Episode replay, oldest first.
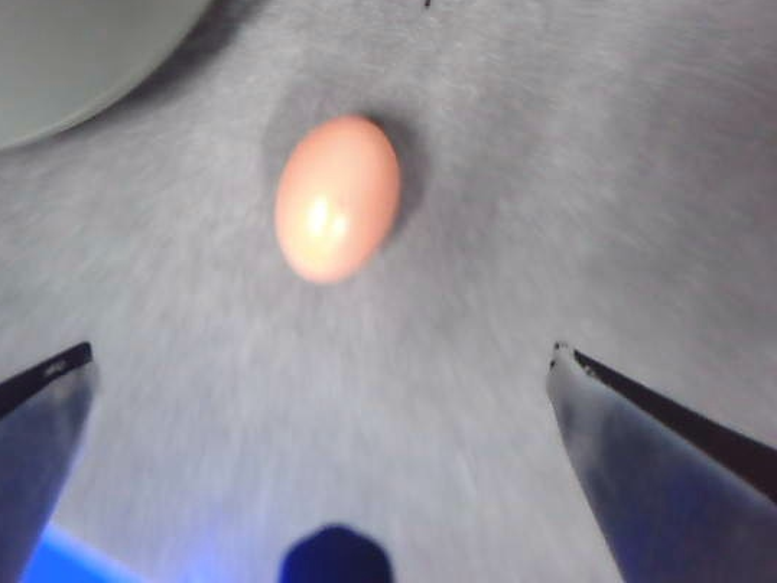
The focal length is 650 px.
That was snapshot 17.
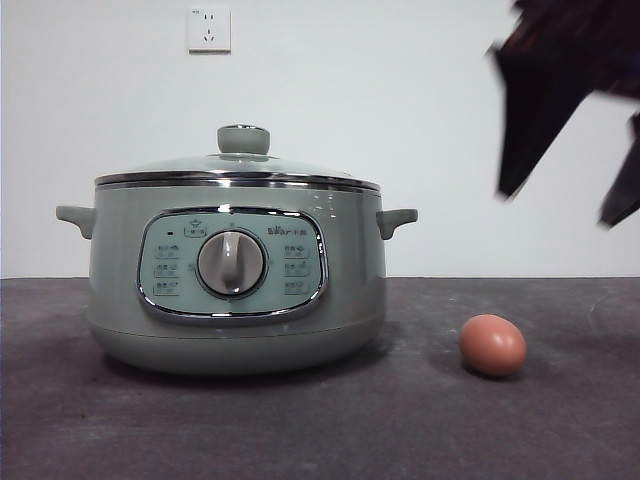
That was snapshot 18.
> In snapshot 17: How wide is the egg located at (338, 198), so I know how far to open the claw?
4.5 cm
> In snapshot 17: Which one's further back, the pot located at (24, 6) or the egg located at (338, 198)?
The egg
